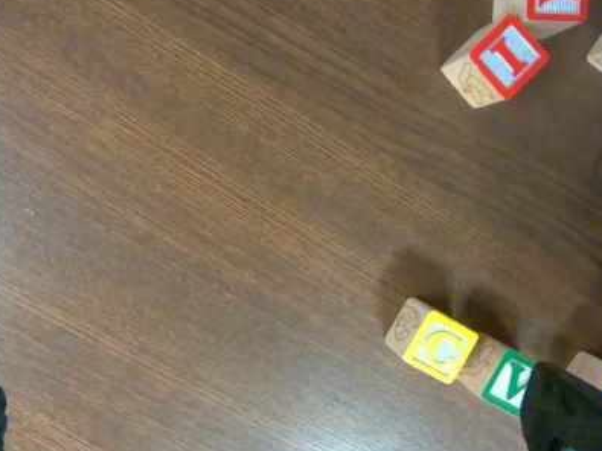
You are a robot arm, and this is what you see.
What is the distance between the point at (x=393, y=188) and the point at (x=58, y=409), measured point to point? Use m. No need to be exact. 0.22
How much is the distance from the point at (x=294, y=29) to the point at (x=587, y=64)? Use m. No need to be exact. 0.16
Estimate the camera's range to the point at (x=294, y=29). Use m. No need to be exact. 0.26
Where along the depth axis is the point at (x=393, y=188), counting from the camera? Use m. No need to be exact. 0.28
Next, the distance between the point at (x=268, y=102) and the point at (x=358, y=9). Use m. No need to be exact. 0.07
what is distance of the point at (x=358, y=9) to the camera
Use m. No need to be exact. 0.27
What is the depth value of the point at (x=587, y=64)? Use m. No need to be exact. 0.29
